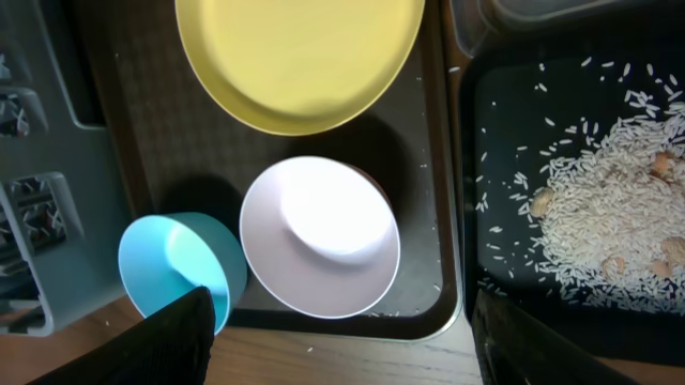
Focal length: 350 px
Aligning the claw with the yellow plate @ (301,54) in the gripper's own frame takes 3.0 centimeters to the left and 5.7 centimeters up.
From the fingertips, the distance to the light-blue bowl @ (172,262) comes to 31.0 centimeters.
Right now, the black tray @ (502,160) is 18.6 centimeters from the gripper tips.
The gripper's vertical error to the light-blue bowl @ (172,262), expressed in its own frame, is 14.1 centimeters down.
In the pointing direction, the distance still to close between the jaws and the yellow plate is 20.4 centimeters.
